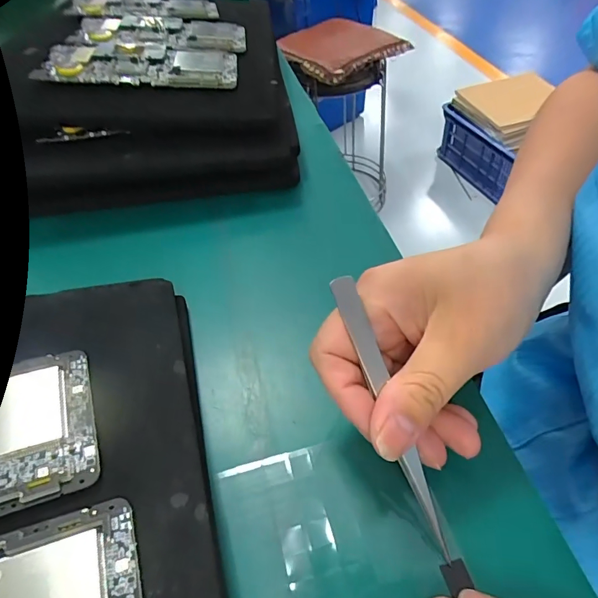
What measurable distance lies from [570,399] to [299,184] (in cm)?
23.6

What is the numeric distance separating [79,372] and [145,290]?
2.46 inches

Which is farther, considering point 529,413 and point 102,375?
point 529,413

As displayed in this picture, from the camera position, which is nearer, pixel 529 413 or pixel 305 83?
pixel 529 413

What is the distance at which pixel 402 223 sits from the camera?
1.54m

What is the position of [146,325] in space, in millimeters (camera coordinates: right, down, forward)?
(-83, 15, 236)

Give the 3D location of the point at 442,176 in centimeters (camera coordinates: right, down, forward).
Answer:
(49.7, -42.6, 150.9)

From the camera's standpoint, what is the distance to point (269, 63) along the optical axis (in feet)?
1.26

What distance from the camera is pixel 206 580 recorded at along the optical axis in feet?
0.52

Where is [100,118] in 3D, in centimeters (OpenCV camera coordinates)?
(-14.5, -13.2, 31.8)

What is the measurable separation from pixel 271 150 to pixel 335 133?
1.32 metres

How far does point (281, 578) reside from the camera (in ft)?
0.58

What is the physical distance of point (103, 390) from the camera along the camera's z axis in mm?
205

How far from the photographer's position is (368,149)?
1778mm

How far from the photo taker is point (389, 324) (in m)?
0.18

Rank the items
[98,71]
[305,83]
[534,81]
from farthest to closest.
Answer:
[534,81]
[305,83]
[98,71]

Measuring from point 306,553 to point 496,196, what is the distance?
1.40 meters

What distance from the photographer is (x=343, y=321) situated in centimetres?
18.5

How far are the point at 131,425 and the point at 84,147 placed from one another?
22.3 centimetres

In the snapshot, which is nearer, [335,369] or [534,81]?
[335,369]

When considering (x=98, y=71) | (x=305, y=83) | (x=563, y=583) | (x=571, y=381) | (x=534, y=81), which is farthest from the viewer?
(x=534, y=81)

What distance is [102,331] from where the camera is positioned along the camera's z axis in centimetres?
22.9

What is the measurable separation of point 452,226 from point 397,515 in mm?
1444
